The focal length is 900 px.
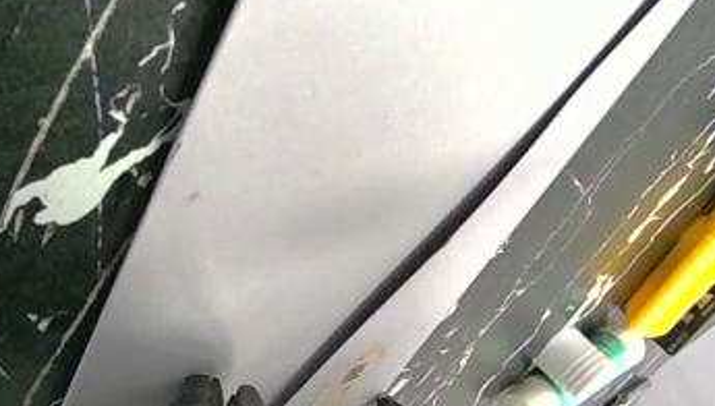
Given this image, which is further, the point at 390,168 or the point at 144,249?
the point at 390,168

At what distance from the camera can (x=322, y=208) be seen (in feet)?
0.424

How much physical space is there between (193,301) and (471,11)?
0.173ft

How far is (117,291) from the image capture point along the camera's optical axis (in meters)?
0.108

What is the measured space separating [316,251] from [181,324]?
0.024 metres

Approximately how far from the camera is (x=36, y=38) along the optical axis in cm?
7.4

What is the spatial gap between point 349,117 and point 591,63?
0.193ft

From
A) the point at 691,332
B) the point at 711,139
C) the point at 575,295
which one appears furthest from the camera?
the point at 691,332

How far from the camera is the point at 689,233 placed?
352mm

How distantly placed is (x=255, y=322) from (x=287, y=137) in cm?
4.3

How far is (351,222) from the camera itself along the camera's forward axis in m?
0.139

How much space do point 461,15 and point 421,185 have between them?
0.037 meters

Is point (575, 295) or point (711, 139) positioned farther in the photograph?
point (575, 295)

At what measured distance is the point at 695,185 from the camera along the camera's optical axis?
0.304m

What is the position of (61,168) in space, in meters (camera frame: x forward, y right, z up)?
(0.087, -0.030, 0.003)

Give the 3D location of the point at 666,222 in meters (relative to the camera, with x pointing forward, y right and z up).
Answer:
(0.316, 0.101, -0.007)

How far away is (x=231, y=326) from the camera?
0.447ft

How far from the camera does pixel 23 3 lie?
7.1 centimetres

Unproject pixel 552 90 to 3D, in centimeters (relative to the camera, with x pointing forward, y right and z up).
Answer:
(15.7, 3.2, 1.8)

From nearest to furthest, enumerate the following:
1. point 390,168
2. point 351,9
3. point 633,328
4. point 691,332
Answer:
point 351,9 < point 390,168 < point 633,328 < point 691,332

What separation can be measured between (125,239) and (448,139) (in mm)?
58

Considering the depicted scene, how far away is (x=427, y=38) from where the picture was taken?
11.6 cm

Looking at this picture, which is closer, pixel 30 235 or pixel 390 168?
pixel 30 235
